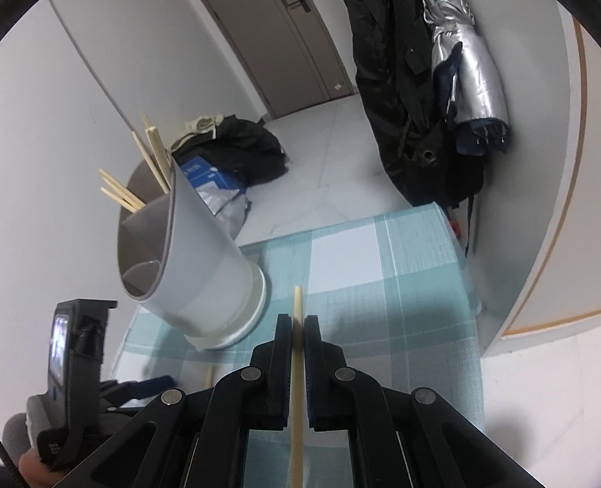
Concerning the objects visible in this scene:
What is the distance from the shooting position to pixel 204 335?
229 millimetres

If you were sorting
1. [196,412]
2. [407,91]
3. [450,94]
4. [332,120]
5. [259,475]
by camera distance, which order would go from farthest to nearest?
[332,120] → [407,91] → [450,94] → [259,475] → [196,412]

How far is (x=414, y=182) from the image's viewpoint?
14.00 inches

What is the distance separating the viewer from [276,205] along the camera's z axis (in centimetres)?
122.2

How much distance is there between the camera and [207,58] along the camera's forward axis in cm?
164.0

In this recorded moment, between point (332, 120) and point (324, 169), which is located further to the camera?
point (332, 120)

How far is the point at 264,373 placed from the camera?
7.7 centimetres

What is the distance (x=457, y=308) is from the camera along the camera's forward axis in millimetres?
172

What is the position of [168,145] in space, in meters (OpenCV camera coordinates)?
(-0.759, -0.579, 1.283)

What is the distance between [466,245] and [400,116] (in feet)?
1.338

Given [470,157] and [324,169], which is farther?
[324,169]

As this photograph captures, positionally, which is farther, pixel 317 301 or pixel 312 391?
pixel 317 301

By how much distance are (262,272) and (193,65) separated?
2010mm

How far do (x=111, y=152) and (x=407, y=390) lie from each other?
4.489ft

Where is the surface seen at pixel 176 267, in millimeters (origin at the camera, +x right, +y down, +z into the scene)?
(-93, 17, 177)

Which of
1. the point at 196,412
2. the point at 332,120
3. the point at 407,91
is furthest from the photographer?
the point at 332,120

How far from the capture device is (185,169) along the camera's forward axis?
46.78 inches

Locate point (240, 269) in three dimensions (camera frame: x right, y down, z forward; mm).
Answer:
(-56, 24, 238)

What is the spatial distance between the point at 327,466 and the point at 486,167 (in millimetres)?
439

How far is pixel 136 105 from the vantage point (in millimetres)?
1056

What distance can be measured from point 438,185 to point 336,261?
0.209m

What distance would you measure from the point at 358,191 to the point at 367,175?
120 mm

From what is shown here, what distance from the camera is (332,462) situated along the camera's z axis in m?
0.132
